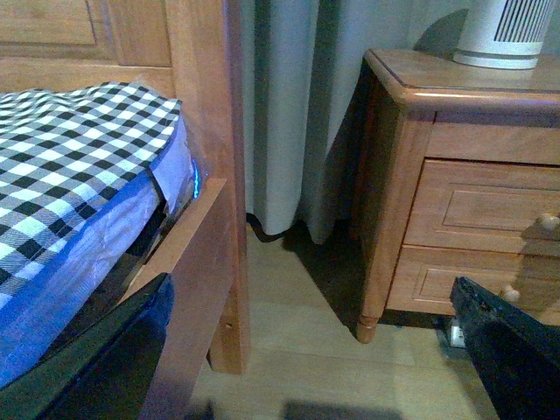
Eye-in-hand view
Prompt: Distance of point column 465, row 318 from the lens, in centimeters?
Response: 9.4 centimeters from the camera.

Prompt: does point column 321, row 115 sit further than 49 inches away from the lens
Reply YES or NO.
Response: NO.

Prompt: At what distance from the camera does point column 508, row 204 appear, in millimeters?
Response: 474 millimeters from the camera.

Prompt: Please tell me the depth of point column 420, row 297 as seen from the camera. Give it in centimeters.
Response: It's 59.3 centimeters away.

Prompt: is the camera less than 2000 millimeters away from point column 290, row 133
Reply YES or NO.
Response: YES.

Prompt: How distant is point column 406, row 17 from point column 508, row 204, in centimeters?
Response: Approximately 43.1 centimeters.

